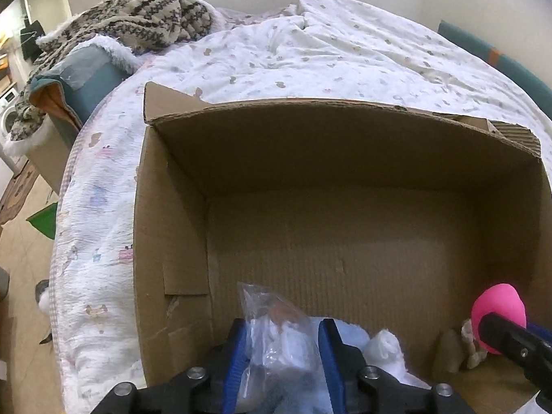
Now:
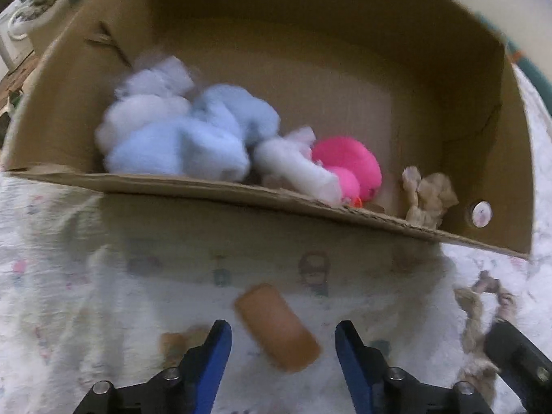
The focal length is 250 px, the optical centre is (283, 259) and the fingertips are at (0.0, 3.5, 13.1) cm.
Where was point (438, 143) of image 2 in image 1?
[484, 269]
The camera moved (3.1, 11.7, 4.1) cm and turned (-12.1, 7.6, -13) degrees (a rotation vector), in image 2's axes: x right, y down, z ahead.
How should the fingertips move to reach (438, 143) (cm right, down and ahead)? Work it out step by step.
Same point in image 1: (484, 269)
Lens distortion: too large to triangulate
Depth by eye: about 18.2 cm
Right of the camera: about 14.5 cm
Down from the camera: about -10.9 cm
Offset = (right, down, depth) - fingertips = (14.5, -10.9, 18.2) - (0.0, 3.5, 13.1) = (14.5, -14.4, 5.1) cm
Is that point where the fingertips would close? no
